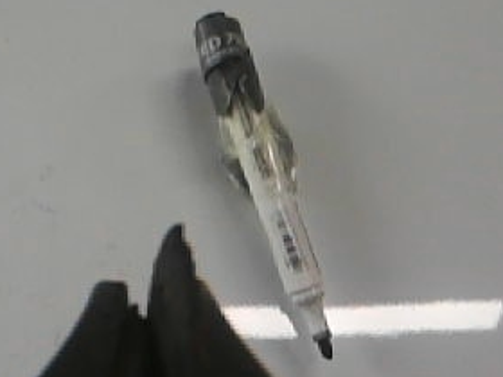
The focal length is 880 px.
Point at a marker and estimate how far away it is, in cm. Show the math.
Pixel: (257, 153)
Edge pixels: (200, 20), (323, 301)
Size in pixels = √((323 - 200)² + (301 - 20)²) = 307 px
Physical size ≈ 12.0 cm
Distance = focal length × physical size / size in pixels = 880 × 12.0 / 307 = 34.4 cm
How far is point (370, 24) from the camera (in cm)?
37.7
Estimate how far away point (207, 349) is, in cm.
9.7
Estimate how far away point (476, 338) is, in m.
0.343
